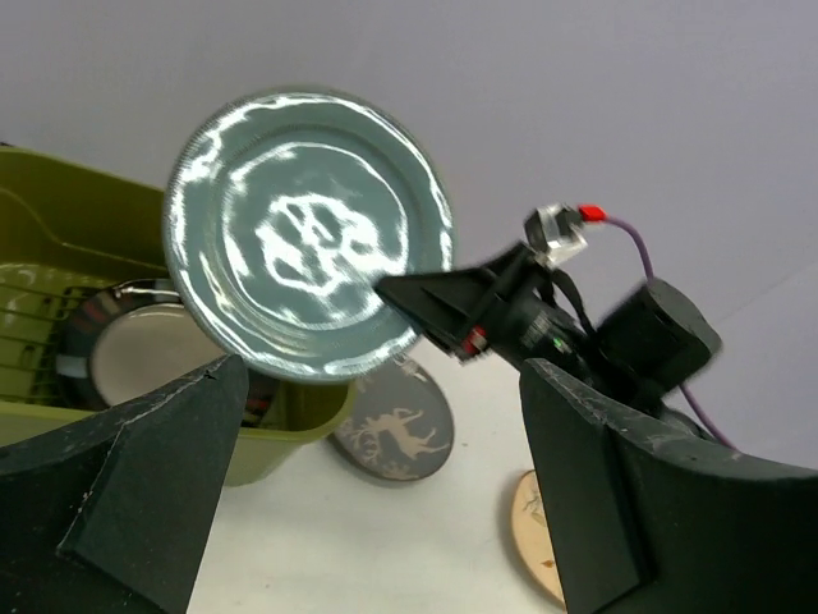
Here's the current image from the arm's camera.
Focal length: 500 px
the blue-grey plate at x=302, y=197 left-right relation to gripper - left
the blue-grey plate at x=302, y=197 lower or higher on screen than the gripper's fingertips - higher
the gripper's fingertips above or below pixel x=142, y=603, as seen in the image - above
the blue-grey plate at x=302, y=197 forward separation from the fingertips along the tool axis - 0.229 m
